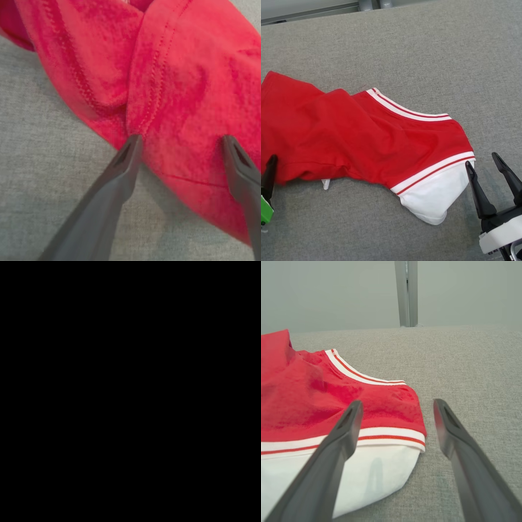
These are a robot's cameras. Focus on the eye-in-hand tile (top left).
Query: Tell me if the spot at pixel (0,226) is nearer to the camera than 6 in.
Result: Yes
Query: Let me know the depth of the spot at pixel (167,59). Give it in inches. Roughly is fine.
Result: 4 in
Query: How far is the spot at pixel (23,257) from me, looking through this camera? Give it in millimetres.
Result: 99 mm
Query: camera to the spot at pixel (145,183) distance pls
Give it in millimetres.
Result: 115 mm
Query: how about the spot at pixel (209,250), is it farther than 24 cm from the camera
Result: No
